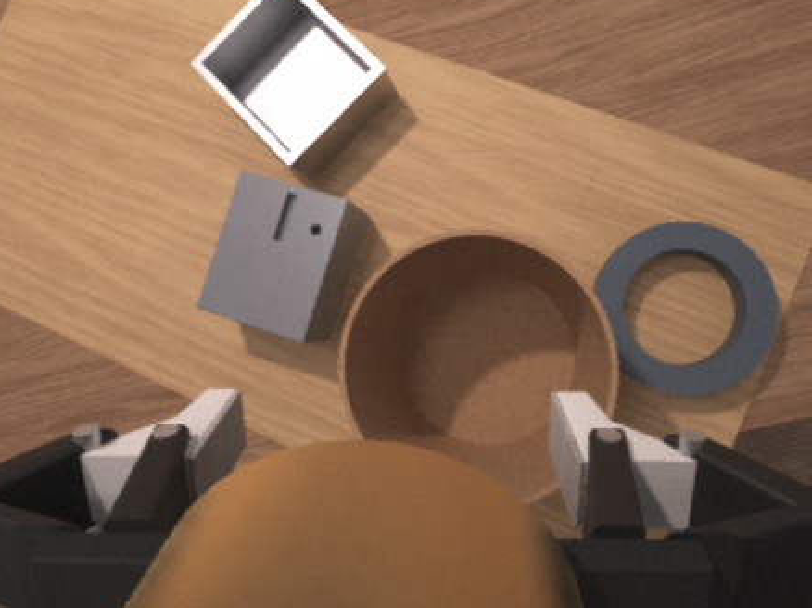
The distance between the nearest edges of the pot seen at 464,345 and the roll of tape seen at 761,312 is 0.4 inches.
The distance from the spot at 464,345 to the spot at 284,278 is 5.2 inches.
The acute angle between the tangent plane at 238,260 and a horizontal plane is 0°.
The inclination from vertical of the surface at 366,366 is 4°.
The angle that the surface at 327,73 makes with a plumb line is 90°.
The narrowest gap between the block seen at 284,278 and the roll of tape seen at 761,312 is 6.8 inches.
